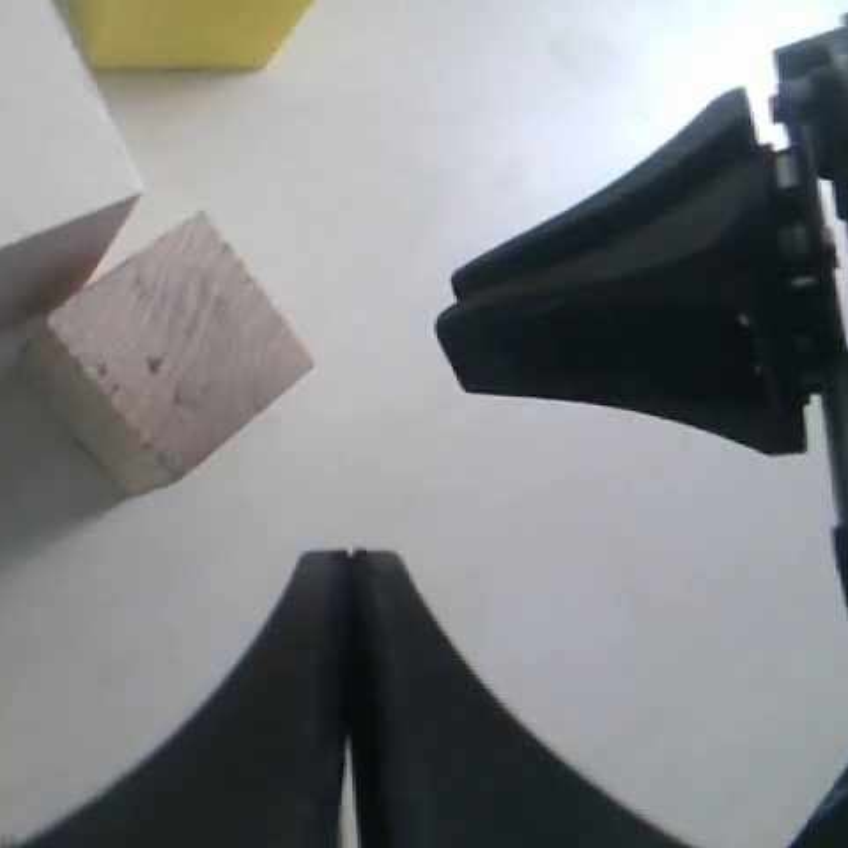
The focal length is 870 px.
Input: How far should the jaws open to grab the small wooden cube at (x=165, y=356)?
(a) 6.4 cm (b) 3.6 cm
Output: a
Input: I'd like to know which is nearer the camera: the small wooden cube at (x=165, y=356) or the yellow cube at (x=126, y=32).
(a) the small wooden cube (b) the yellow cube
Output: a
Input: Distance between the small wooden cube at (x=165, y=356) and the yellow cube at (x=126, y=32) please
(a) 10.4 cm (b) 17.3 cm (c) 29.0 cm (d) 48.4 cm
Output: a
